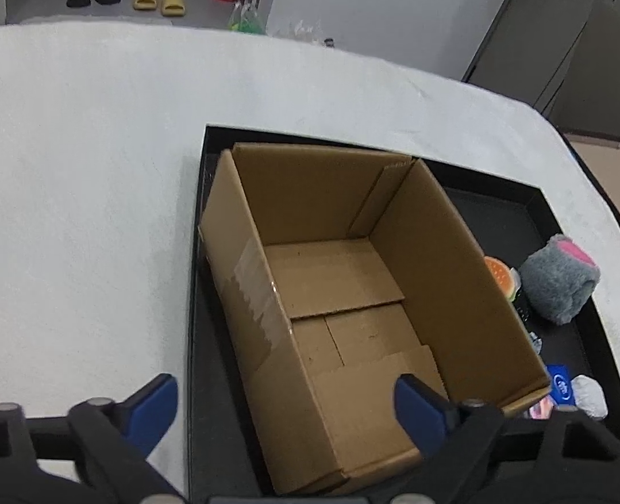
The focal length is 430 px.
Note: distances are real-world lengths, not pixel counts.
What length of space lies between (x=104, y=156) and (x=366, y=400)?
31.6 centimetres

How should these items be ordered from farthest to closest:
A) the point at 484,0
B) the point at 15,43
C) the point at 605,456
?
the point at 484,0 > the point at 15,43 > the point at 605,456

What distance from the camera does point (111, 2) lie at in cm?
158.0

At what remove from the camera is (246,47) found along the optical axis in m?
0.585

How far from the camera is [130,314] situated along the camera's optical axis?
0.907 ft

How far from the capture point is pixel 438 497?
60mm

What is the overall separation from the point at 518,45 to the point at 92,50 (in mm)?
1531

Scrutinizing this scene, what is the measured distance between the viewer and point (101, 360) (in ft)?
0.817

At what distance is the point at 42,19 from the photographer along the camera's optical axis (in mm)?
1380

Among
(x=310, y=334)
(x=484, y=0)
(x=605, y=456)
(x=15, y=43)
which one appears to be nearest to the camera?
(x=605, y=456)

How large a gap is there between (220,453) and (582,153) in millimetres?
838

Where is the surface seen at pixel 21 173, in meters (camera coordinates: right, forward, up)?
(-0.264, 0.325, 0.077)

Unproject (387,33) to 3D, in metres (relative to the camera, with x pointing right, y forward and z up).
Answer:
(0.317, 1.537, 0.879)

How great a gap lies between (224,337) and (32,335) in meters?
0.136

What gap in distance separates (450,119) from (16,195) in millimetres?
584

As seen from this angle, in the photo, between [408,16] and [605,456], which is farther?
[408,16]

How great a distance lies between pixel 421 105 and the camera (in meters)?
0.615

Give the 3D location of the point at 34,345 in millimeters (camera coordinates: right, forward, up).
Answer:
(-184, 238, -60)

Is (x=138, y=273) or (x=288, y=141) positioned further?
(x=288, y=141)

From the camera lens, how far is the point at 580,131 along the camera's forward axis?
0.760 meters

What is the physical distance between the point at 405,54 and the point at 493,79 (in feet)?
1.246

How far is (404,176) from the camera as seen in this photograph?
31.3cm
